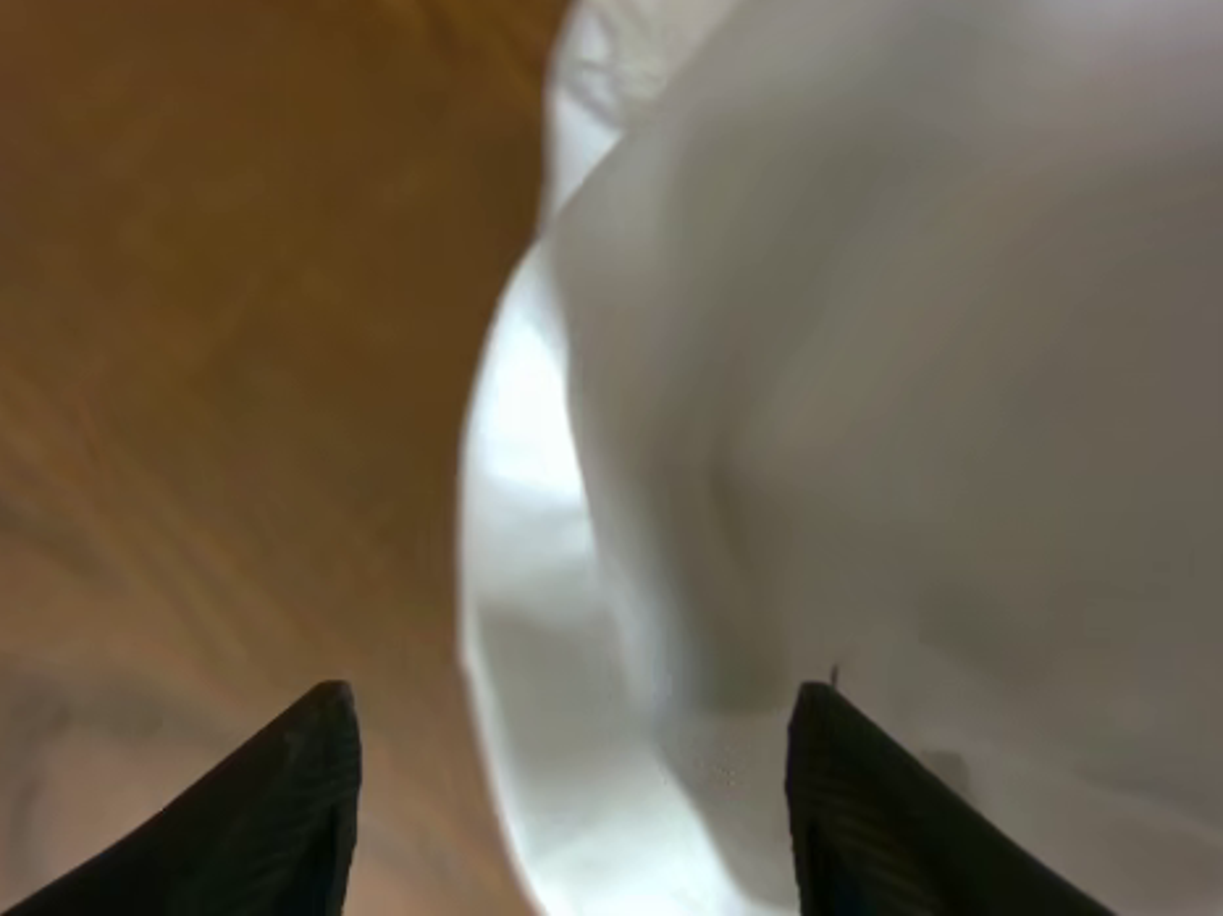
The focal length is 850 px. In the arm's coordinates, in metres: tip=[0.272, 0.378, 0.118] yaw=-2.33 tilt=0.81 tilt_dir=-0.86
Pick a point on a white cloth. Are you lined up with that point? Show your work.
White cloth: at (946, 416)
Where the gripper would land if it went straight down: (522, 762)
Offset right in the picture ≈ 0.128 m
Offset up in the picture ≈ 0.101 m
Picture right, in the arm's axes = (cos(yaw), sin(yaw)) = (cos(-2.33), sin(-2.33)) = (-0.688, -0.725)
Picture up, in the arm's axes = (-sin(yaw), cos(yaw)) = (0.725, -0.688)
Move = offset right * picture right + offset up * picture up = 0.128 * (-0.688, -0.725) + 0.101 * (0.725, -0.688) = (-0.015, -0.162) m
New position = tip + move = (0.272, 0.378) + (-0.015, -0.162) = (0.257, 0.216) m
Length of the move = sqrt((-0.015)^2 + (-0.162)^2) = 0.163 m
Lined up (within 0.02 m)? 0.163 >= 0.02, so no
